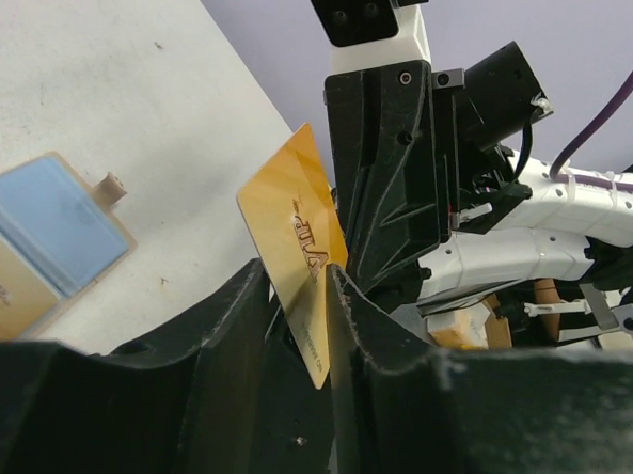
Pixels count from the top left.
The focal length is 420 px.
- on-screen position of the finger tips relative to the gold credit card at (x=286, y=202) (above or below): Below.
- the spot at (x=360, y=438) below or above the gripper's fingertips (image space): Below.
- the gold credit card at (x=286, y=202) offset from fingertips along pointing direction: 1 centimetre.
